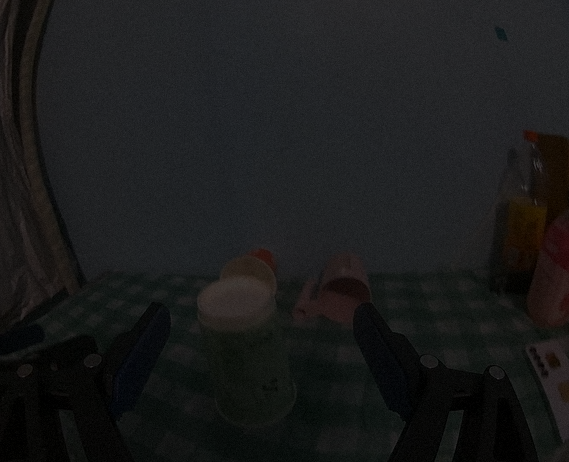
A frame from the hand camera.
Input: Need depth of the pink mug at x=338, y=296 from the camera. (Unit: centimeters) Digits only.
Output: 39.3
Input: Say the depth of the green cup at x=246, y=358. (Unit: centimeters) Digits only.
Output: 17.7
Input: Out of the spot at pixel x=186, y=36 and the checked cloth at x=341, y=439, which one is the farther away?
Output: spot at pixel x=186, y=36
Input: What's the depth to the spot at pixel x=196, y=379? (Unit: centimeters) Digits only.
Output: 25.7
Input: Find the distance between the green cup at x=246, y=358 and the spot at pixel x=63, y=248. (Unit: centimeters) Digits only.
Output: 63.9
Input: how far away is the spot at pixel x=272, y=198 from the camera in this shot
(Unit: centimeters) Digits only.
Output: 45.0
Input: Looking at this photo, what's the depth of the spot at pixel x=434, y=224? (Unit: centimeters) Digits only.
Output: 41.8
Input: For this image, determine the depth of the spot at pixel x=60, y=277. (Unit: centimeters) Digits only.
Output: 52.5
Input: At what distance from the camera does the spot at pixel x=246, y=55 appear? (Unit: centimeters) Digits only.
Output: 37.2
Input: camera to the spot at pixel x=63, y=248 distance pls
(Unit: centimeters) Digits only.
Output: 51.2
